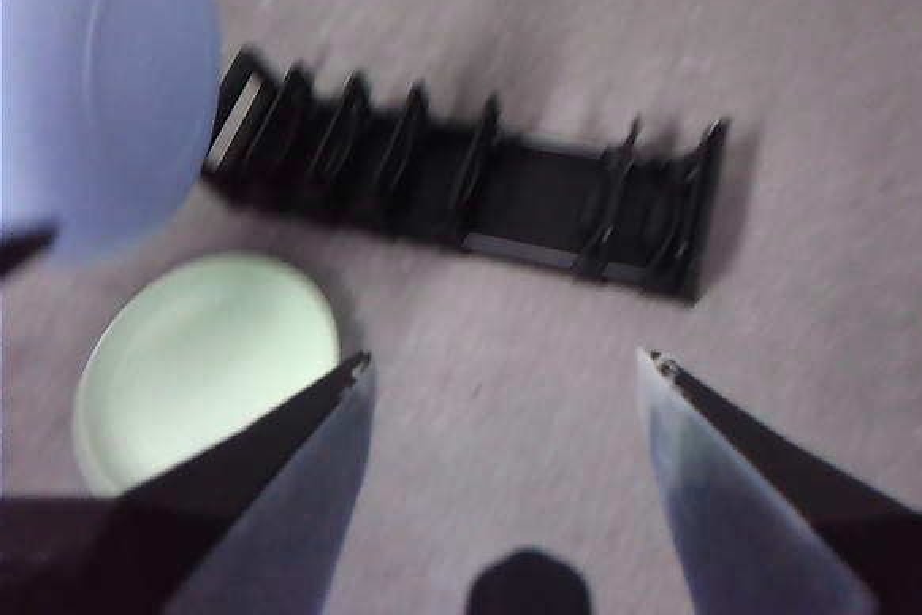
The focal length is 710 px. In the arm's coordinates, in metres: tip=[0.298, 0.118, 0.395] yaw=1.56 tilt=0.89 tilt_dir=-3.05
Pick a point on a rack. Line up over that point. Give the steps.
Rack: pixel (466, 183)
Where the gripper would land: (587, 559)
Offset right in the picture ≈ -0.085 m
Offset up in the picture ≈ 0.270 m
Picture right, in the arm's axes = (cos(yaw), sin(yaw)) = (cos(1.56), sin(1.56)) = (0.011, 1.000)
Picture up, in the arm's axes = (-sin(yaw), cos(yaw)) = (-1.000, 0.011)
Move = offset right · picture right + offset up · picture up = -0.085 · (0.011, 1.000) + 0.270 · (-1.000, 0.011) = (-0.271, -0.082) m
New position = tip + move = (0.298, 0.118) + (-0.271, -0.082) = (0.027, 0.036) m
Distance to move = √((-0.271)² + (-0.082)²) = 0.283 m
Lined up already (within 0.02 m)? 0.283 ≥ 0.02, so no
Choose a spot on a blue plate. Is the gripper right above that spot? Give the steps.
Blue plate: pixel (97, 51)
Where the gripper would land: (587, 559)
Offset right in the picture ≈ -0.210 m
Offset up in the picture ≈ 0.192 m
Picture right, in the arm's axes = (cos(yaw), sin(yaw)) = (cos(1.56), sin(1.56)) = (0.011, 1.000)
Picture up, in the arm's axes = (-sin(yaw), cos(yaw)) = (-1.000, 0.011)
Move = offset right · picture right + offset up · picture up = -0.210 · (0.011, 1.000) + 0.192 · (-1.000, 0.011) = (-0.194, -0.208) m
New position = tip + move = (0.298, 0.118) + (-0.194, -0.208) = (0.104, -0.090) m
Distance to move = √((-0.194)² + (-0.208)²) = 0.284 m
Lined up (within 0.02 m)? 0.284 ≥ 0.02, so no
